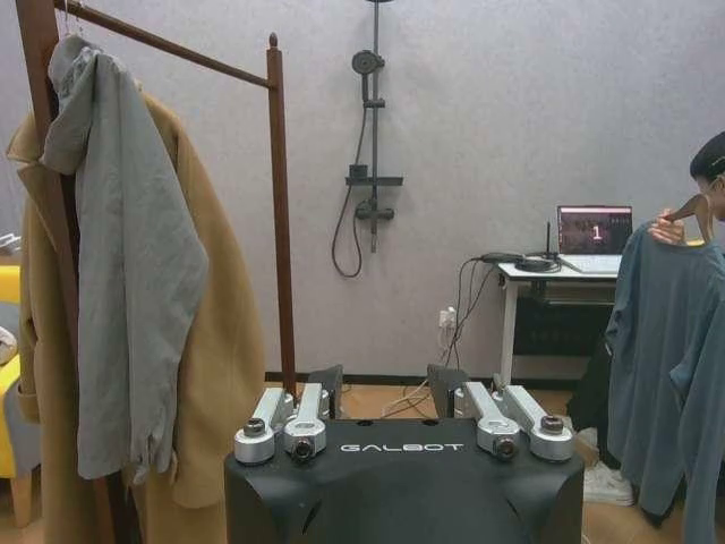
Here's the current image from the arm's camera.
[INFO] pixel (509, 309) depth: 2.1 meters
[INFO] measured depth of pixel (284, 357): 1.6 meters
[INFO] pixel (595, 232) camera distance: 2.0 meters
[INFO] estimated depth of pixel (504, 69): 2.1 meters
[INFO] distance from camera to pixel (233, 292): 0.8 meters
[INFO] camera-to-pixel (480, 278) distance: 2.3 meters
